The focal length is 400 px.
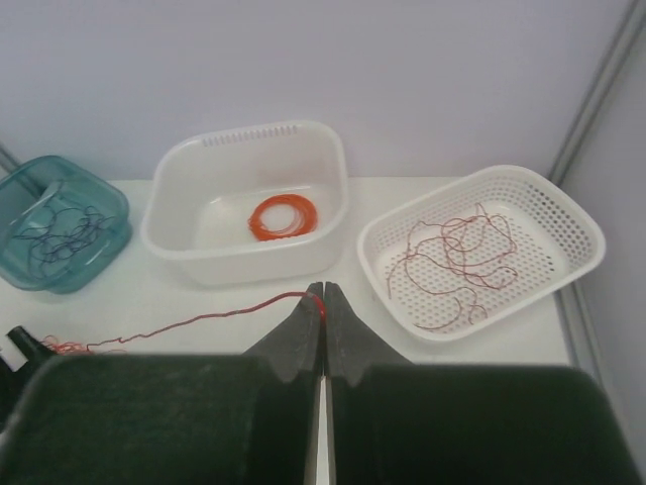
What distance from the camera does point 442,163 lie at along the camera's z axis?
820 mm

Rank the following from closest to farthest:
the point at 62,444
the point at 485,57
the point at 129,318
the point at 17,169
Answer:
the point at 62,444 < the point at 485,57 < the point at 129,318 < the point at 17,169

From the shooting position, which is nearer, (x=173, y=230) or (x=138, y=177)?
(x=173, y=230)

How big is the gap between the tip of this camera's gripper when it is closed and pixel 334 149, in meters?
0.58

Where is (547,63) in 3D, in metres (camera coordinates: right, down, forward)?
(0.359, -0.287, 0.634)

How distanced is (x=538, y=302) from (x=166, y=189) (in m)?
0.69

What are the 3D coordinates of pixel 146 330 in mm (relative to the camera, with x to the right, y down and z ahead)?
(-324, 163, 703)

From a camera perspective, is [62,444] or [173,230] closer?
[62,444]

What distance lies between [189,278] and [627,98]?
2.630 feet

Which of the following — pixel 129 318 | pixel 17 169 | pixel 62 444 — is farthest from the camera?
pixel 17 169

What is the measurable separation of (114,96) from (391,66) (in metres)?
0.53

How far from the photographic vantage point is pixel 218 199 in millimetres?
849

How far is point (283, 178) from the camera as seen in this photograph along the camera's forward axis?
0.84 meters

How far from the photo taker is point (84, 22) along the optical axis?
641 mm

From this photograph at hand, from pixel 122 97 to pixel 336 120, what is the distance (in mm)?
415

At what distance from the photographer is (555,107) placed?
0.70 m

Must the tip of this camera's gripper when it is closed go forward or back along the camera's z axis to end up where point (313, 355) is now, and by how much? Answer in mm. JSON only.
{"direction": "back", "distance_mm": 70}

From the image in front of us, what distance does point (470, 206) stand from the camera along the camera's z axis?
2.462 ft

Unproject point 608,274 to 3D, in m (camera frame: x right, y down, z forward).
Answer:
(0.461, 0.056, 0.635)

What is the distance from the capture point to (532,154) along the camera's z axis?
78.4 centimetres

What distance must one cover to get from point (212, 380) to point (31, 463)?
14 millimetres

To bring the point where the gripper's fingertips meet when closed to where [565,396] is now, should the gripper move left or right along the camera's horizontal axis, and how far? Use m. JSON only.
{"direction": "right", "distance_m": 0.021}

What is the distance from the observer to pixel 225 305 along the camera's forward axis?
720 millimetres

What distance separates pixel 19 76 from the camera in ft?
2.41

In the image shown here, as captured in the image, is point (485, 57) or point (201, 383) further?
point (485, 57)

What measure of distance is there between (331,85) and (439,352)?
0.49m

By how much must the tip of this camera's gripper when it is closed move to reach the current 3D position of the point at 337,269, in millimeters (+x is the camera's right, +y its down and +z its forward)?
(24, 35, 589)
